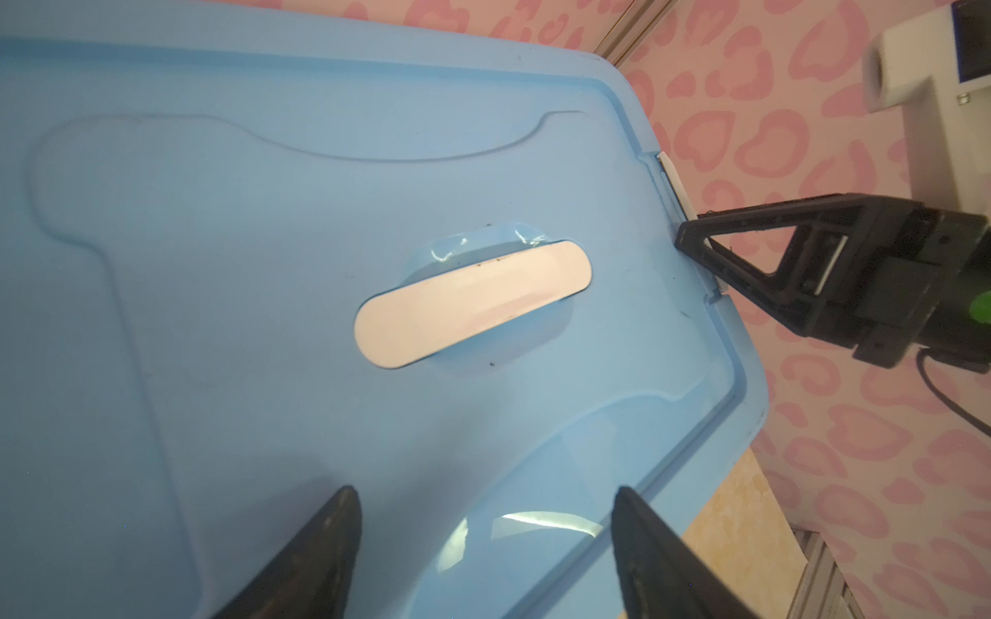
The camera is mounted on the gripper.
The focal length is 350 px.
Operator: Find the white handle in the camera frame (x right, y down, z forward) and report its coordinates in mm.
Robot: (-4, -2, 134)
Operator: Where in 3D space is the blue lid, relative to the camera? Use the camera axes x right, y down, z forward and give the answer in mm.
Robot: (-78, -11, 101)
